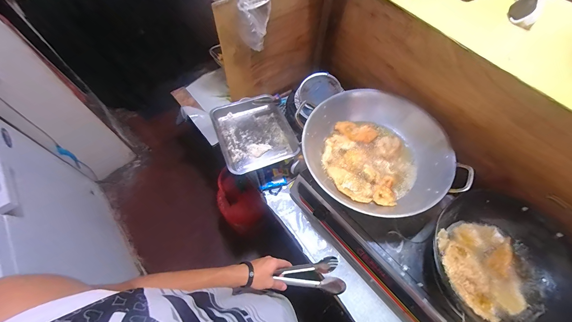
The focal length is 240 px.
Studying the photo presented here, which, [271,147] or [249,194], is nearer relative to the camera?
[271,147]

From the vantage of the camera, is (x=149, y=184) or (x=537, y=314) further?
(x=149, y=184)

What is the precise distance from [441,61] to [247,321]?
0.824 m

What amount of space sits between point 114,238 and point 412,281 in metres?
1.517

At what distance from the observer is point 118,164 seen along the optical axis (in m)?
1.692

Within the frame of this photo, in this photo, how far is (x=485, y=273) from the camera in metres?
0.632

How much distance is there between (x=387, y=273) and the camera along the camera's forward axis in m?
0.691

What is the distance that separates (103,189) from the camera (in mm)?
1594

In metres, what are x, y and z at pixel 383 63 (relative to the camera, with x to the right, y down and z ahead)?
(0.356, -0.355, 0.887)

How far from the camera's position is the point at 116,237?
55.02 inches

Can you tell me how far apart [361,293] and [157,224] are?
1498 mm

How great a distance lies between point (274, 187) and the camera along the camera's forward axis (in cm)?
89.8

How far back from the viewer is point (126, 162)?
5.635ft

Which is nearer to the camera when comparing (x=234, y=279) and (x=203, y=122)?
(x=234, y=279)

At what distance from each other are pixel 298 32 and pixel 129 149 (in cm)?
144.9

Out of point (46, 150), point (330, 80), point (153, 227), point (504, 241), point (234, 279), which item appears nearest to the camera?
point (234, 279)

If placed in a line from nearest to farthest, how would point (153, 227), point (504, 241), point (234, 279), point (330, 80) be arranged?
point (234, 279) → point (504, 241) → point (330, 80) → point (153, 227)

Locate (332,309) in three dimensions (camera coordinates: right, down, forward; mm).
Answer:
(246, 791, 1297)

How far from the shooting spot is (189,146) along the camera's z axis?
6.011 ft

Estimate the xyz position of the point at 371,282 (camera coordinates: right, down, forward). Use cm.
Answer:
(25.6, 36.3, 72.9)

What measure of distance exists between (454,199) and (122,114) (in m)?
2.227

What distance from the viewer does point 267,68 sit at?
96.5 cm

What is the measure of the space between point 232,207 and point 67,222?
2.848ft
